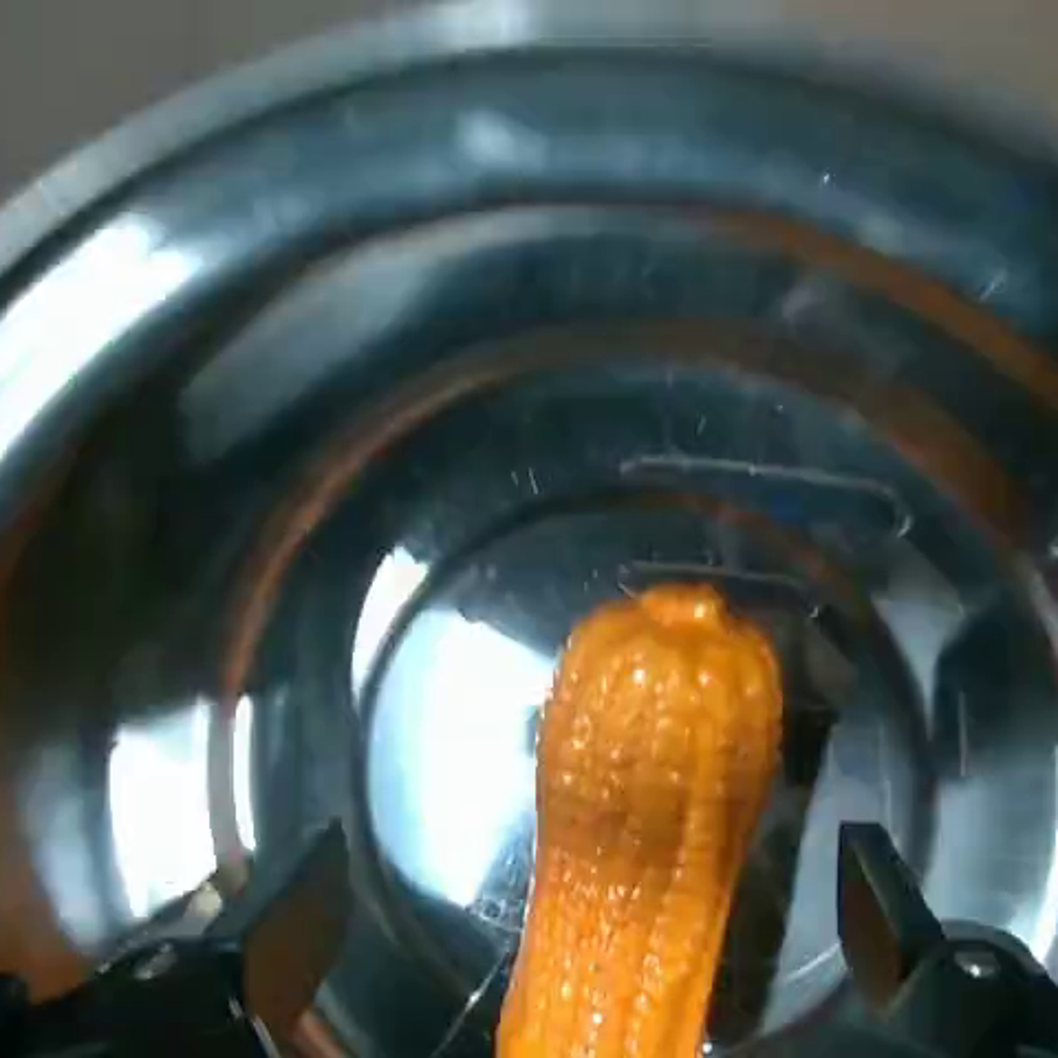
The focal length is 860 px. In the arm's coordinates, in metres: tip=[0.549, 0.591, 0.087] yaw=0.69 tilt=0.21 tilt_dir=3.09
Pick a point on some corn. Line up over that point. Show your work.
Corn: pixel (651, 748)
Where the gripper would land: (598, 830)
Error right in the image ≈ 0.011 m
Error up in the image ≈ 0.016 m
Image right, in the arm's axes = (cos(yaw), sin(yaw)) = (cos(0.69), sin(0.69)) = (0.771, 0.637)
Image up, in the arm's axes = (-sin(yaw), cos(yaw)) = (-0.637, 0.771)
Move = error right * image right + error up * image up = 0.011 * (0.771, 0.637) + 0.016 * (-0.637, 0.771) = (-0.002, 0.019) m
Goal = tip + move = (0.549, 0.591) + (-0.002, 0.019) = (0.547, 0.610) m
Distance to move = sqrt((-0.002)^2 + 0.019^2) = 0.019 m
Lined up already (within 0.02 m)? 0.019 < 0.02, so yes
